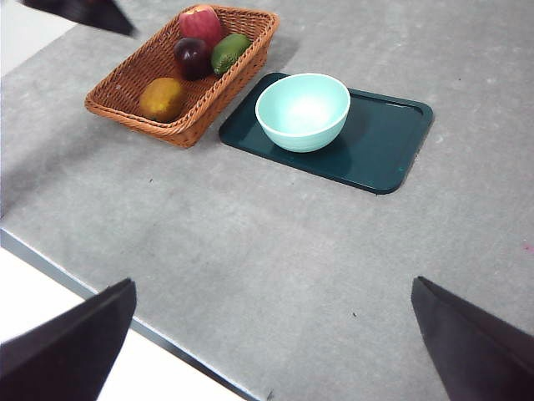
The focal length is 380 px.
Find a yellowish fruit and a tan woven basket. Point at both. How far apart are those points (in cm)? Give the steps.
Yellowish fruit: pixel (161, 98), depth ≈ 52.6 cm
Tan woven basket: pixel (130, 83), depth ≈ 59.1 cm
Offset in the image plane ≈ 7.9 cm
Depth offset = 59.1 - 52.6 = 6.5 cm
Total distance = √(offset in the image plane² + depth offset²) = √(7.9² + 6.5²) = 10.2 cm
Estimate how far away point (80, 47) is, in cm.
76.3
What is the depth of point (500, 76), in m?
0.533
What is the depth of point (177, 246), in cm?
44.4
